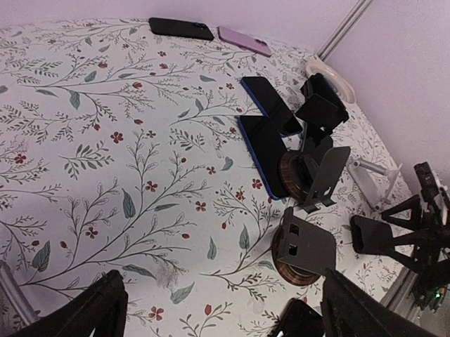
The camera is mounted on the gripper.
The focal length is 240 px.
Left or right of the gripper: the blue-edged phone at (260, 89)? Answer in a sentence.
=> Relative to the end effector, the blue-edged phone at (260, 89) falls on the right.
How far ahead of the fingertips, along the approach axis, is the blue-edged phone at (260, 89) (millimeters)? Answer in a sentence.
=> Counting only the direction the gripper points, the blue-edged phone at (260, 89) is ahead of the jaw tips by 404 mm.
